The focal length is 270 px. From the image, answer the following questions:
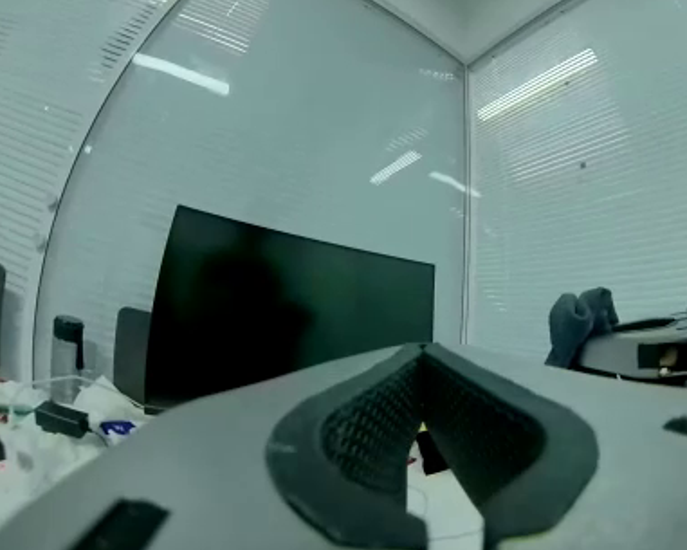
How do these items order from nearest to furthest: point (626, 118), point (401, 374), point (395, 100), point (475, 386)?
point (475, 386) < point (401, 374) < point (626, 118) < point (395, 100)

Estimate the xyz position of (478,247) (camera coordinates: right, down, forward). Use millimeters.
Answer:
(524, -92, 975)

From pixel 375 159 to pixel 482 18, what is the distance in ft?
4.119

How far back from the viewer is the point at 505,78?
0.867m

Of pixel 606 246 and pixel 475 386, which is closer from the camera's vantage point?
pixel 475 386

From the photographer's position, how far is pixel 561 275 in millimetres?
659

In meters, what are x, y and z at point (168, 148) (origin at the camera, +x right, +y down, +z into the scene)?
(-0.470, -0.296, 0.633)

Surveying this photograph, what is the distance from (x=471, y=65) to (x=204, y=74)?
4.261ft

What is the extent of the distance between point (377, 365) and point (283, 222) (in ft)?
2.294

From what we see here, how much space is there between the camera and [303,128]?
773mm

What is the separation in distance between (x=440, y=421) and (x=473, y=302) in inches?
39.06

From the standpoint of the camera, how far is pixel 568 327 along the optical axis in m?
0.164

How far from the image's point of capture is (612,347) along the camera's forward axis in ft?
0.483

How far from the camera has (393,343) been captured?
0.661 m

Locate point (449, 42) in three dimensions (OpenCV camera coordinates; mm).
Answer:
(509, -1227, 1027)

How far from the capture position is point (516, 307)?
0.805 metres

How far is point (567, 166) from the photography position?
633 millimetres

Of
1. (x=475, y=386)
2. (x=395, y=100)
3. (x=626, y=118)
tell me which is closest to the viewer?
(x=475, y=386)

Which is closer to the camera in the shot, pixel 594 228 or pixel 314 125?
pixel 594 228

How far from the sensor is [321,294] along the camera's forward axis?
0.593m

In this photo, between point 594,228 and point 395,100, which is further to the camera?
point 395,100

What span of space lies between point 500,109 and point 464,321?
3.060 ft

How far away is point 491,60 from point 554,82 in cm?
47.8
